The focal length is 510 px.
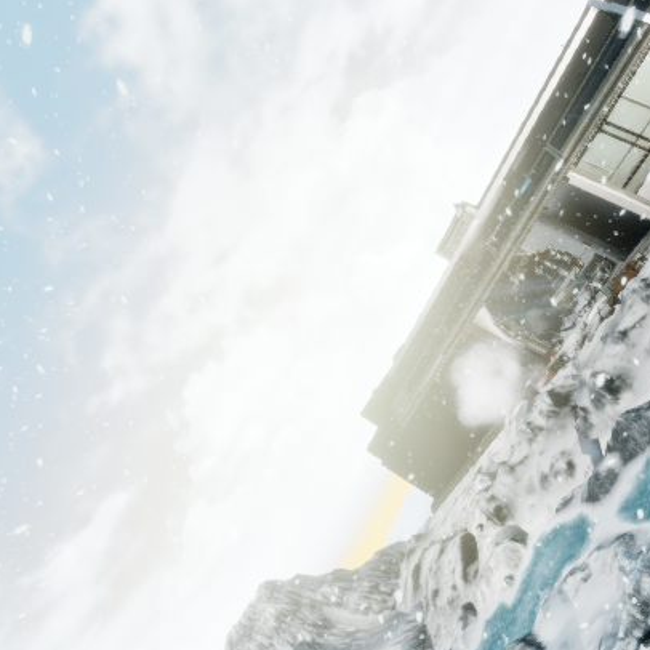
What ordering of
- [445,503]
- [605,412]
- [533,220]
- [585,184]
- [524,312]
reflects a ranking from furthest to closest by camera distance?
[524,312], [445,503], [533,220], [585,184], [605,412]

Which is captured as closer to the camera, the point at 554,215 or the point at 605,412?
the point at 605,412

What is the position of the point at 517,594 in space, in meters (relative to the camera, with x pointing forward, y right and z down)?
(12.68, 4.69, 6.58)

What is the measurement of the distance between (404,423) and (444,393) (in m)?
2.79

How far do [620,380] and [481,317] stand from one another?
5750mm

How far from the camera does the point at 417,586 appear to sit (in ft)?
60.3

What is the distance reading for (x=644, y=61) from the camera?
1335 cm

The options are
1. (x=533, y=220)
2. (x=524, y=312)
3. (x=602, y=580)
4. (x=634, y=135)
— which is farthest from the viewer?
(x=524, y=312)

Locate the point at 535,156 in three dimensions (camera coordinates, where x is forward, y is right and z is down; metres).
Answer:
(17.24, 6.91, -5.55)

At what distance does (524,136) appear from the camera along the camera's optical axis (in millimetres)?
18012

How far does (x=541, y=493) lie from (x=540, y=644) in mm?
4357

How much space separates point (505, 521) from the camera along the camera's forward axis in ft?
48.0

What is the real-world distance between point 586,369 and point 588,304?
10.6 feet

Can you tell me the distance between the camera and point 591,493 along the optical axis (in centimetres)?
1139

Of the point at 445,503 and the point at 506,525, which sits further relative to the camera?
the point at 445,503

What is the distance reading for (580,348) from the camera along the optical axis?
1541 cm

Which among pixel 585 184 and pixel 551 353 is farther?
pixel 551 353

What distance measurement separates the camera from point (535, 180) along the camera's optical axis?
22.2m

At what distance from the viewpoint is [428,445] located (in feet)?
71.1

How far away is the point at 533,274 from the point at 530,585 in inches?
634

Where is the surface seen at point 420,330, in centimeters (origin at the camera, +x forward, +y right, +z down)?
(2264, 415, 26)

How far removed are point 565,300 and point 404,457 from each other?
9539 mm

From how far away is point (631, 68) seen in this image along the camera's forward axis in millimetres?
13749
